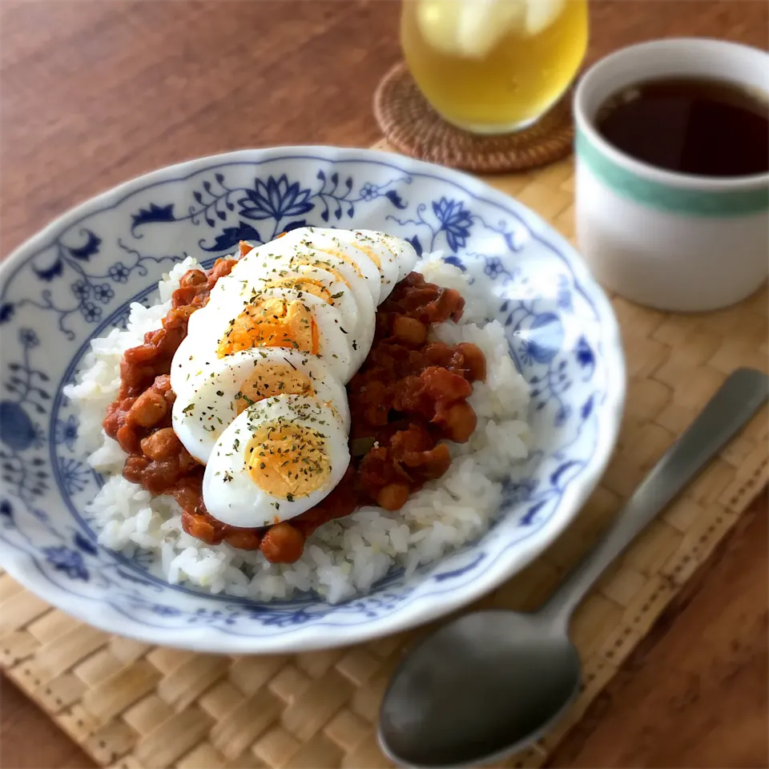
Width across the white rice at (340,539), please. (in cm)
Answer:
Around 16.0 cm.
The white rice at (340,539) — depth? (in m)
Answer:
Around 0.423 m.
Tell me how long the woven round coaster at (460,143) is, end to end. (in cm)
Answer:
Around 10.0 cm.
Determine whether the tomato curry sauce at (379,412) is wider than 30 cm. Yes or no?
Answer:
No.
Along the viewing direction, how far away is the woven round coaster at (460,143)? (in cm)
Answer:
Around 58.3 cm.
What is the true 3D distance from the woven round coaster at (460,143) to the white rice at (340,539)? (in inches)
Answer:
Around 9.6 in.
